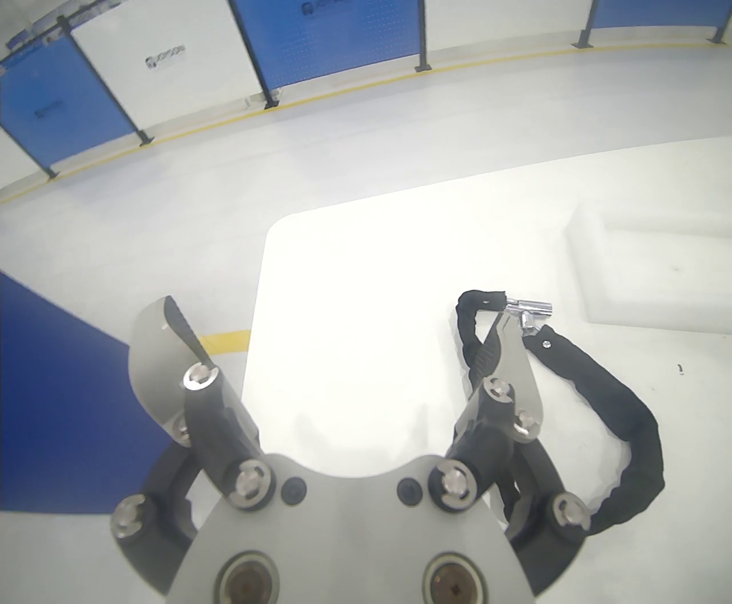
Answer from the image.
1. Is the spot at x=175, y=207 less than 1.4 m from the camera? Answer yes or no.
No.
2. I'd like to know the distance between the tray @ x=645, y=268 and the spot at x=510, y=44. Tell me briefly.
Roughly 3.18 m.
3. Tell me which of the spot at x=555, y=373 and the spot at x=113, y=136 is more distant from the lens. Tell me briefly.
It's the spot at x=113, y=136.
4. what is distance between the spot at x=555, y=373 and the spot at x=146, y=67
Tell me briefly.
Looks like 3.43 m.
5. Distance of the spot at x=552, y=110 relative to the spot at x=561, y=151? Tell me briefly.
Roughly 0.50 m in a straight line.
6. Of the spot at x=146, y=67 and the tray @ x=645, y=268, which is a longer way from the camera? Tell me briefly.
That would be the spot at x=146, y=67.
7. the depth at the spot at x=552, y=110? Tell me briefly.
Around 1.70 m.
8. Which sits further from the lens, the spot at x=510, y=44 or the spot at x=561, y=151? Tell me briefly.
It would be the spot at x=510, y=44.
